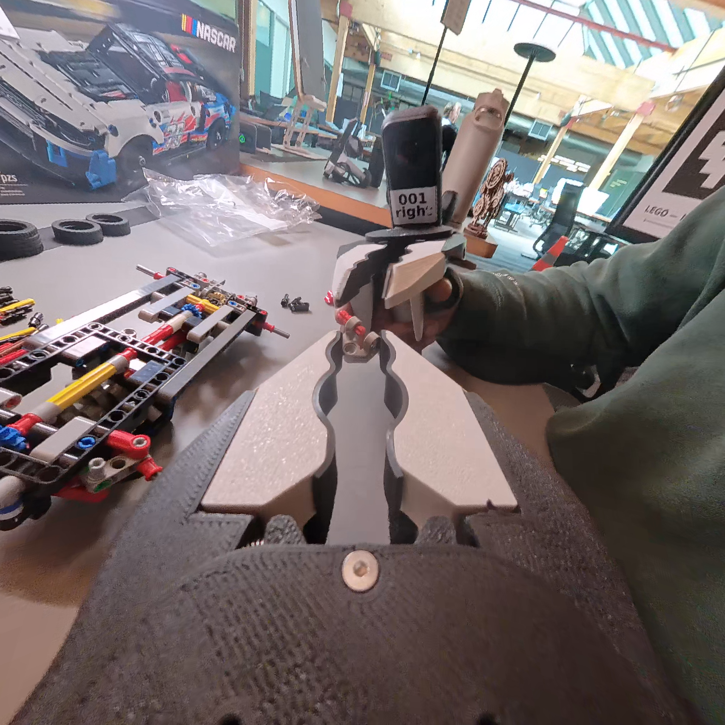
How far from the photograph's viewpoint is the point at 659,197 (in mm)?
567

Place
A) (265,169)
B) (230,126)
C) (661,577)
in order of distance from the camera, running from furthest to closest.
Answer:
(265,169), (230,126), (661,577)

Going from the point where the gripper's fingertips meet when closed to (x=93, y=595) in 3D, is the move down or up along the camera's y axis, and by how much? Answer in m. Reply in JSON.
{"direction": "down", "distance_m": 0.053}

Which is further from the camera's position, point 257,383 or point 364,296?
point 257,383

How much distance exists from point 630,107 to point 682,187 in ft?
21.514

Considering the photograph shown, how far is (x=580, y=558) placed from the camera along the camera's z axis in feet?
0.182

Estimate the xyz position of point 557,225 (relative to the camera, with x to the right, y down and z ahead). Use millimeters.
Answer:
(1917, -1346, 2990)

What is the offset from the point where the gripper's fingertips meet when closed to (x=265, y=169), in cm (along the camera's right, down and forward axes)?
(-20.7, -39.9, 49.8)

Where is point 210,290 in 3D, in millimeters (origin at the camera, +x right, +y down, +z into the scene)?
(-130, -61, 260)

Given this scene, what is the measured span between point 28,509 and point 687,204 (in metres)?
0.874

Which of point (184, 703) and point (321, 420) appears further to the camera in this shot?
point (321, 420)

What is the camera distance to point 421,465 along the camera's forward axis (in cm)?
7.2

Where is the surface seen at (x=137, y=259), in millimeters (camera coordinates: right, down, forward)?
(-261, -120, 352)

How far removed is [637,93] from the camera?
15.019 feet

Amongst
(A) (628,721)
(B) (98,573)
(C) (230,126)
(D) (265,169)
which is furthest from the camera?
(D) (265,169)

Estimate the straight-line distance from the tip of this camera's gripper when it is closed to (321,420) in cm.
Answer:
7.4

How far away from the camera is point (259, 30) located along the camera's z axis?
15.065 ft

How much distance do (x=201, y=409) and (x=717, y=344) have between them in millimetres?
339

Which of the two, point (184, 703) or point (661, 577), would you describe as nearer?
point (184, 703)

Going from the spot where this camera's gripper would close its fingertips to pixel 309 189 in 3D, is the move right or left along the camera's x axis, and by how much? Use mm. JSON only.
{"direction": "left", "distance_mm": 110}

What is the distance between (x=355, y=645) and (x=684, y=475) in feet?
0.754

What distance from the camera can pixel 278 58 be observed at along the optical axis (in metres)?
4.997

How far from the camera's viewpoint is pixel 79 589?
128 mm

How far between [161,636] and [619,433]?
10.88 inches

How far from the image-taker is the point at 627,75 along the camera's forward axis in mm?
4523

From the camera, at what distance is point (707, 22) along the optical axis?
3.784m

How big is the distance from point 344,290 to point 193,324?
0.399ft
